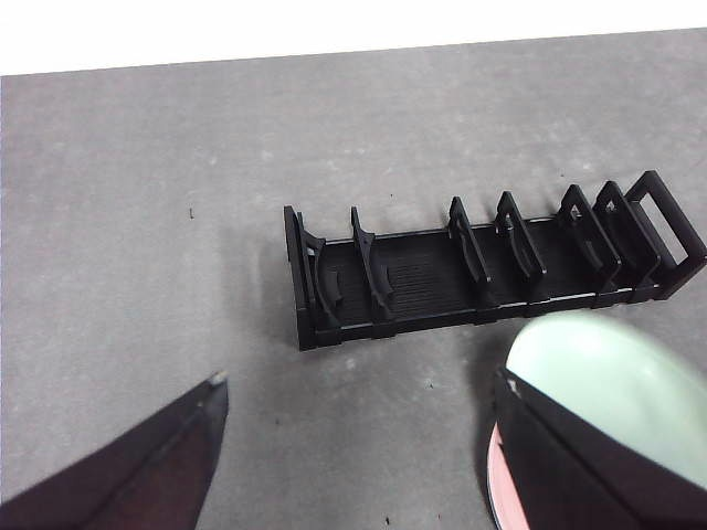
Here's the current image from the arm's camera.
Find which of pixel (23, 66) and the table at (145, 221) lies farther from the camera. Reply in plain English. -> Pixel (23, 66), I'd say.
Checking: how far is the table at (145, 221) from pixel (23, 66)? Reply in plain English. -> About 331 mm apart.
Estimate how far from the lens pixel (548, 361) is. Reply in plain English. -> That's 484 mm.
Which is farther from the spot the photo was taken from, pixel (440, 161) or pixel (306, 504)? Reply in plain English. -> The farther one is pixel (440, 161).
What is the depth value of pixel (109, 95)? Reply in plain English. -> I'd estimate 668 mm.
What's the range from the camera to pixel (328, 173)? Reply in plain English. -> 619 mm.
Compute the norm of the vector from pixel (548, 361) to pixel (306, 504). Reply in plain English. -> ~257 mm
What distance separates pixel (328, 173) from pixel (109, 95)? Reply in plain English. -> Approximately 317 mm.
